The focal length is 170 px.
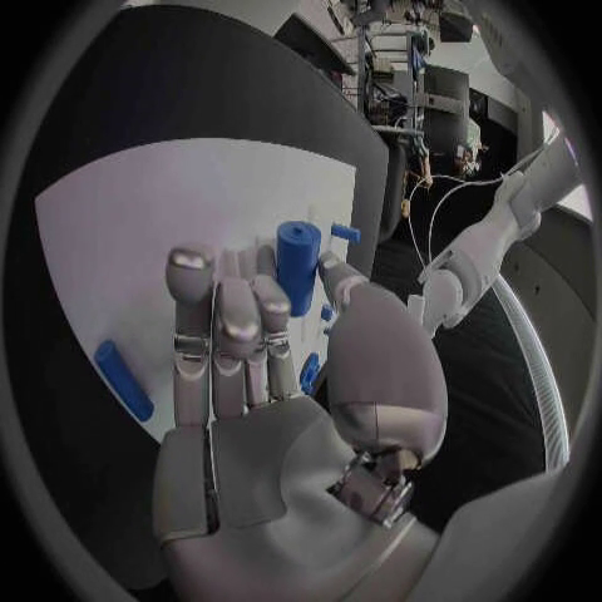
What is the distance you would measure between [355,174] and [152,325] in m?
0.344

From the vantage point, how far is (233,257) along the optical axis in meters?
0.123

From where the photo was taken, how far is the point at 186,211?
0.273 ft

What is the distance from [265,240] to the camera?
0.143 meters

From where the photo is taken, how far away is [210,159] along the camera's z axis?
84 mm

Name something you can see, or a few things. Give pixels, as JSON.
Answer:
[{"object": "blue bar", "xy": [123, 379]}, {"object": "upright blue cylinder", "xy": [297, 265]}]

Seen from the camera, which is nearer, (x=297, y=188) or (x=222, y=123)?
(x=222, y=123)

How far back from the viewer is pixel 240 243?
0.405 ft

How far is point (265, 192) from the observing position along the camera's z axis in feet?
0.415

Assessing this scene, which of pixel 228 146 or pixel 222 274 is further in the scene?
pixel 222 274

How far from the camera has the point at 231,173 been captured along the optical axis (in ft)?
0.323

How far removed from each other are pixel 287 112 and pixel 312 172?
0.060 meters

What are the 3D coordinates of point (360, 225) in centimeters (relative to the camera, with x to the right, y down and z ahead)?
(15.7, -14.6, 37.7)

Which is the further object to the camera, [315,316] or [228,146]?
[315,316]

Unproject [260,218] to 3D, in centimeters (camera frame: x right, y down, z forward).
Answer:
(-2.9, -5.4, 13.1)

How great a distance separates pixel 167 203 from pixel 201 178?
24 millimetres

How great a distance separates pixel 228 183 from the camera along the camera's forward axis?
0.100 m

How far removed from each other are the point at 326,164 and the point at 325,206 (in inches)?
1.72
